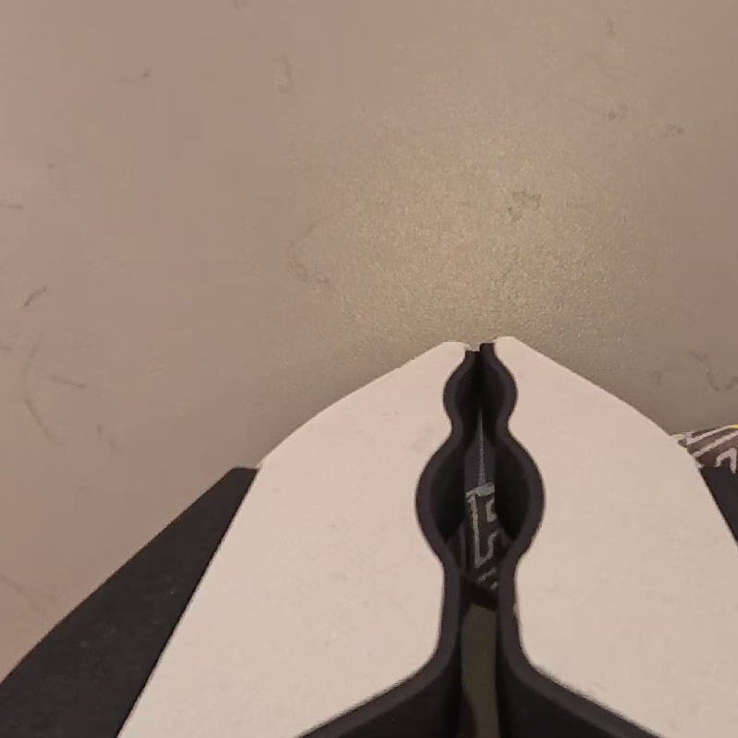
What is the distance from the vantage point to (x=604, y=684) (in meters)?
0.07

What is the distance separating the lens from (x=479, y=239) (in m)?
0.15

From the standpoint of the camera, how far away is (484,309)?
0.485ft

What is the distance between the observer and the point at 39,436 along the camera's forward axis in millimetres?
156

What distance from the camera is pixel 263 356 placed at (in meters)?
0.15

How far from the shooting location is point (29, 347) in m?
0.16

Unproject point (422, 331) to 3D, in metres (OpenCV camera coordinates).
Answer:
(0.012, -0.007, 0.149)

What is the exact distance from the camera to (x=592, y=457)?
9.3 cm

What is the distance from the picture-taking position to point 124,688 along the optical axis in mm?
72

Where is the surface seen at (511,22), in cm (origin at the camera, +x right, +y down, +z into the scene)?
(3.2, -7.4, 16.2)

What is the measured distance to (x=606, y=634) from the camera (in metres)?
0.07
